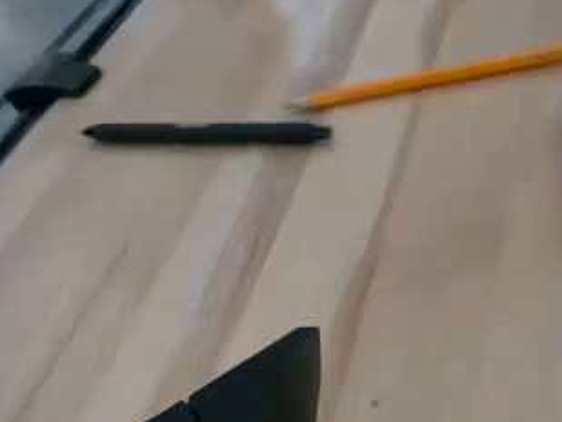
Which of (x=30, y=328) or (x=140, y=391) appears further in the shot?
(x=30, y=328)

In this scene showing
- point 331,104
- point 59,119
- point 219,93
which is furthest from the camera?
point 59,119

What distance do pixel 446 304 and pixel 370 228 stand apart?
50 mm

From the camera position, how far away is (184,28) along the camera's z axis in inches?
16.02

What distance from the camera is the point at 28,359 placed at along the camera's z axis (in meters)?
0.253

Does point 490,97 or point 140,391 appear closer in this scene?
point 140,391

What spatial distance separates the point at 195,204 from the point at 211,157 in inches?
1.25

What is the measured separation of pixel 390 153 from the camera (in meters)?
0.264

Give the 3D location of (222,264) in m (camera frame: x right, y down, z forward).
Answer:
(-0.023, 0.023, 0.252)

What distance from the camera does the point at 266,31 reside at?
1.219ft

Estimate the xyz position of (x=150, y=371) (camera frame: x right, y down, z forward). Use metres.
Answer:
(-0.047, 0.060, 0.227)

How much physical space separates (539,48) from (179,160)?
0.189 meters

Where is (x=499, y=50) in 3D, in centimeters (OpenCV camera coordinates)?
(11.1, -8.3, 29.0)

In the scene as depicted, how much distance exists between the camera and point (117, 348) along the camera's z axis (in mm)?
240

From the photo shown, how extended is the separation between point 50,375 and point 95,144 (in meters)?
0.143

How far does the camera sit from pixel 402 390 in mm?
186

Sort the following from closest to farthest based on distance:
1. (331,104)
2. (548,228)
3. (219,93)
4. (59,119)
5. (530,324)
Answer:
(530,324) < (548,228) < (331,104) < (219,93) < (59,119)

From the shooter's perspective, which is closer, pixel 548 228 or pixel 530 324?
pixel 530 324

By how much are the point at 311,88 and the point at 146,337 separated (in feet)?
0.506

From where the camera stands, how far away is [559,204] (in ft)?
0.701

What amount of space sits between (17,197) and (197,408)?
28.9 cm

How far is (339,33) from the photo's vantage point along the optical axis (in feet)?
1.132

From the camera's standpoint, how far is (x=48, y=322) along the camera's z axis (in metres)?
0.262
